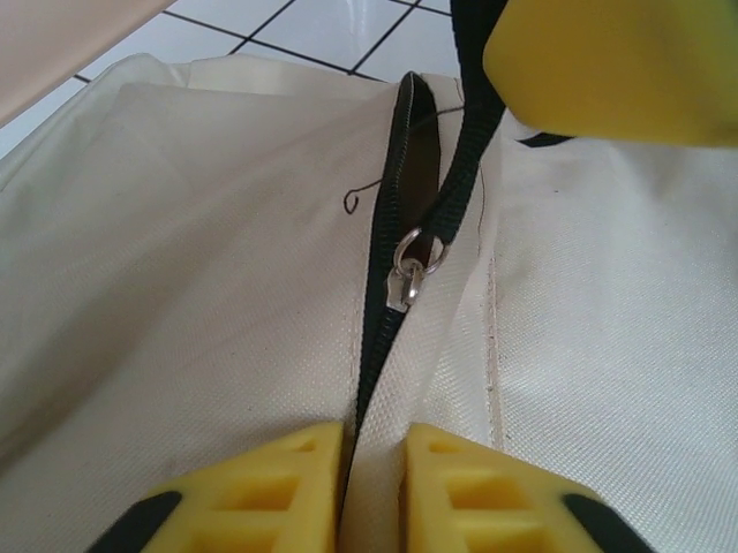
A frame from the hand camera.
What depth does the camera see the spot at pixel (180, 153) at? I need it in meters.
About 0.208m
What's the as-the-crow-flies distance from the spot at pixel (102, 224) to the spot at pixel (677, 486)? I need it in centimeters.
About 22.3cm
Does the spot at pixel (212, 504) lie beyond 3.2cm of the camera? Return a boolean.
True
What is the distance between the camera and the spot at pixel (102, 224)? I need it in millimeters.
About 187mm
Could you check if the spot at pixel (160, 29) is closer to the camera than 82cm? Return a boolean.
True
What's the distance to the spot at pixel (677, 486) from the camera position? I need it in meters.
About 0.131m
